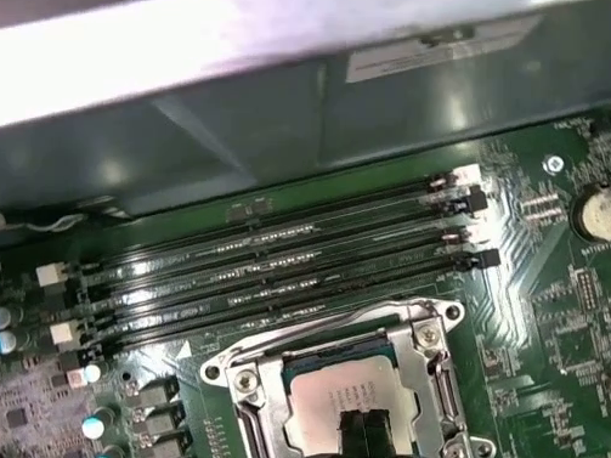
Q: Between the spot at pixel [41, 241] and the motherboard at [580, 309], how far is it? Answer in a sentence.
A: As the crow flies, the motherboard at [580, 309] to the spot at pixel [41, 241] is 211 mm.
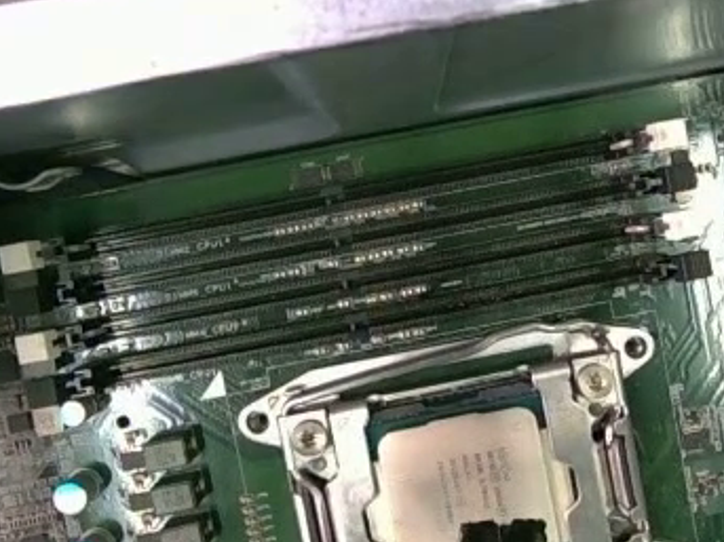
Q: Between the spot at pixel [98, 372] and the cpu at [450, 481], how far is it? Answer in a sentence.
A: As the crow flies, the cpu at [450, 481] to the spot at pixel [98, 372] is 88 mm.
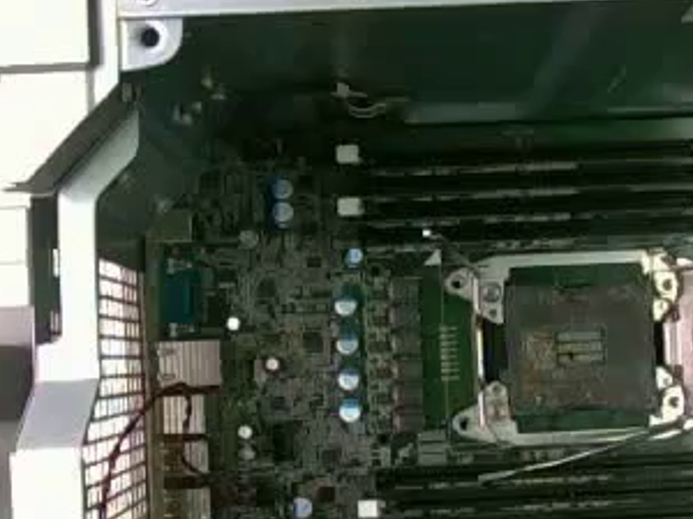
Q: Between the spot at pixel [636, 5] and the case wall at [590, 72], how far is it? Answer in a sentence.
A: As the crow flies, the case wall at [590, 72] to the spot at pixel [636, 5] is 69 mm.
